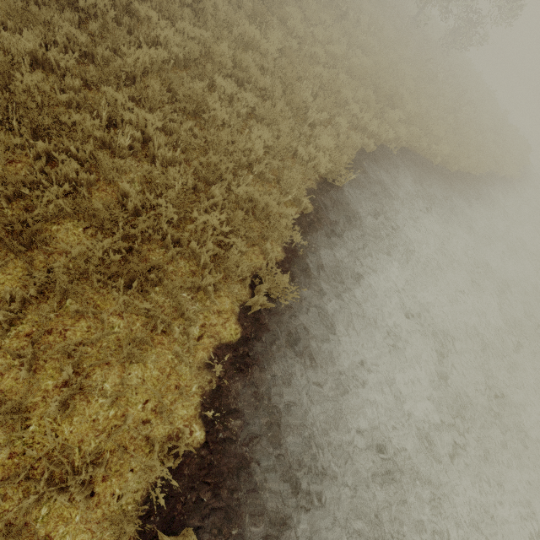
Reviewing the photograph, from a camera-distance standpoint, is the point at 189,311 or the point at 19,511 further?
the point at 189,311

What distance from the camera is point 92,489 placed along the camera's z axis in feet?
9.03

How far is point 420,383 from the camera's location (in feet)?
19.2

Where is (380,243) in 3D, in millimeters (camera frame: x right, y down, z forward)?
(2973, -712, 7234)

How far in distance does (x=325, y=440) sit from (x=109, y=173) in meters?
5.32

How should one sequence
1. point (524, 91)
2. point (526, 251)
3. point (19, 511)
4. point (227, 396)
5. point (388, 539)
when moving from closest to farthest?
point (19, 511) → point (227, 396) → point (388, 539) → point (526, 251) → point (524, 91)

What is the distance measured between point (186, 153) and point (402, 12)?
86.2ft

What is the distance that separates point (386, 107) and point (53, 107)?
447 inches

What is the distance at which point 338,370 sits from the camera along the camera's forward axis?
4922 mm

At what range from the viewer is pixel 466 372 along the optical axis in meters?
6.78

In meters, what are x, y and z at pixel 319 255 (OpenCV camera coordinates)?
(1.07, -0.32, 5.88)

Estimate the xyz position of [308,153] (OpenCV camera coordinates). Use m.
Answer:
(0.95, -2.89, 6.68)

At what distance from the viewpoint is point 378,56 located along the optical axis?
40.4ft

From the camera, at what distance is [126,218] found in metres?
4.07

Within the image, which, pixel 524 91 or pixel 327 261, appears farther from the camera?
pixel 524 91

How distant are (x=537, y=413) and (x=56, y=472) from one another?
1095cm

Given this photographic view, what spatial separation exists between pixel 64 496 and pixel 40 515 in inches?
12.6

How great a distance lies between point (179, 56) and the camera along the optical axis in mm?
5957

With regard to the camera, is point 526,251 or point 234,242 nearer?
point 234,242

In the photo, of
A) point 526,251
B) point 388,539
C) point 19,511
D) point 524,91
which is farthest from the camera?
point 524,91

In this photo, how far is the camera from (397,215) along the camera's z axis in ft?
27.2

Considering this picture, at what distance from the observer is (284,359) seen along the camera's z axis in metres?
4.46

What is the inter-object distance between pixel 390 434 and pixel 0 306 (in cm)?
602
